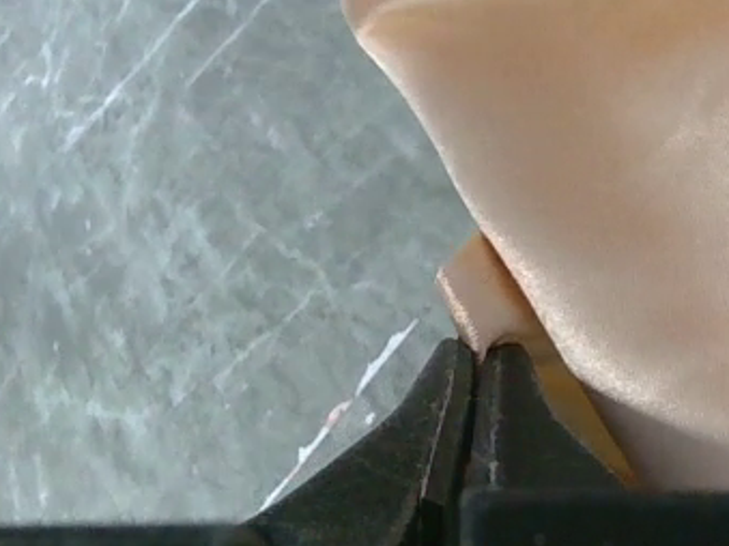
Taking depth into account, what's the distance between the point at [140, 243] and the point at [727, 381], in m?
The actual distance between the point at [140, 243] and the point at [727, 381] is close to 0.231 metres.
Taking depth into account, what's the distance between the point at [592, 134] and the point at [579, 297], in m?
The actual distance between the point at [592, 134] and the point at [579, 297] is close to 0.028 metres.
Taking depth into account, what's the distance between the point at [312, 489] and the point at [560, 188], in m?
The actual distance between the point at [312, 489] and the point at [560, 188] is close to 0.076 metres.
